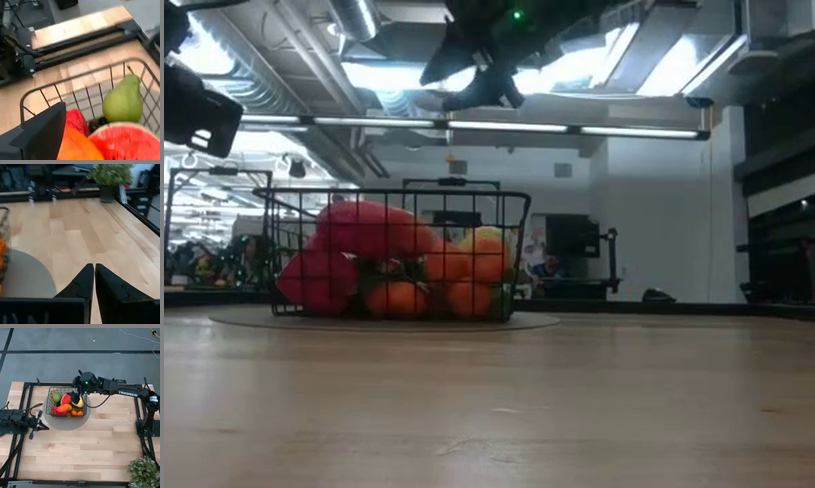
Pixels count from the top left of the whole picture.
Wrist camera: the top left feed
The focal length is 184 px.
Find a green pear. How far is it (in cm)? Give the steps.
Pixel: (123, 98)
Opposite edges: (104, 98), (141, 98)
Size in pixels = 141 - 104 = 37 px
True size ≈ 6.6 cm
Depth = focal length * true size / size in pixels = 184 * 6.6 / 37 = 32.8 cm
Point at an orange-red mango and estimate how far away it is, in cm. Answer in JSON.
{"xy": [78, 156], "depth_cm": 24.0}
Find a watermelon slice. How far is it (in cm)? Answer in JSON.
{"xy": [134, 147], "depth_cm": 25.7}
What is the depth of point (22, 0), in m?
2.37
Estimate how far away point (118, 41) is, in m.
0.53
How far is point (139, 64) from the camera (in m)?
0.49
